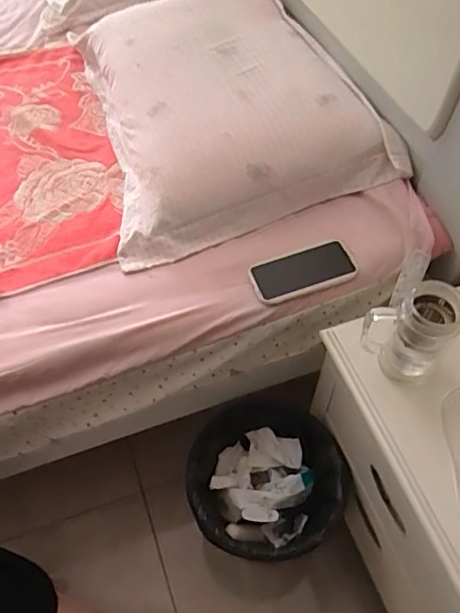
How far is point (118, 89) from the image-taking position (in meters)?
1.060

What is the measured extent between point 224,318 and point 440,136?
16.27 inches

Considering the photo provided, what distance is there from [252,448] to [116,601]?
45.0cm

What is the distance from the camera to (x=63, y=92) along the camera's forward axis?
46.27 inches

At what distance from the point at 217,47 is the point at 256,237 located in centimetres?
39.6

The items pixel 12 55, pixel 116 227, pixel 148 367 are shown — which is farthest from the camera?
pixel 12 55

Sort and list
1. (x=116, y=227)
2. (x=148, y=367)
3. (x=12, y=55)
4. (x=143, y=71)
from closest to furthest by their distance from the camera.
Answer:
(x=148, y=367) < (x=116, y=227) < (x=143, y=71) < (x=12, y=55)

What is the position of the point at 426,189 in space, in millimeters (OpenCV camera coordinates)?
(316, -188, 864)

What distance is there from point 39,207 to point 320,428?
2.103ft

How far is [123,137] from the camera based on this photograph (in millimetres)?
989

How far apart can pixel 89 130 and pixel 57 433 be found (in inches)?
25.12

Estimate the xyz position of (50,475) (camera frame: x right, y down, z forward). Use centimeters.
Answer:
(-37.5, 35.4, 108.6)

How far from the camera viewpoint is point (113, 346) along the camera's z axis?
75.3cm

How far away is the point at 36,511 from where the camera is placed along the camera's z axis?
1.080m

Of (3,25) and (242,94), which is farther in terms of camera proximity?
(3,25)

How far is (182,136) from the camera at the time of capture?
2.946ft

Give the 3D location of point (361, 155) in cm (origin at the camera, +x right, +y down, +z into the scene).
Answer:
(21.5, -24.7, 87.7)

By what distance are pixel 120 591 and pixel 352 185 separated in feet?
3.044

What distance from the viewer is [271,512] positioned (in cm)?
89.7

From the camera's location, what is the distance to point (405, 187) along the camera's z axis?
873 millimetres

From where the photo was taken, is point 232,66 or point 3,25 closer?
point 232,66

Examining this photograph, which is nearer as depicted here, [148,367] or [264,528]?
[148,367]

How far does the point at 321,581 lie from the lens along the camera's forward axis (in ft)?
3.695
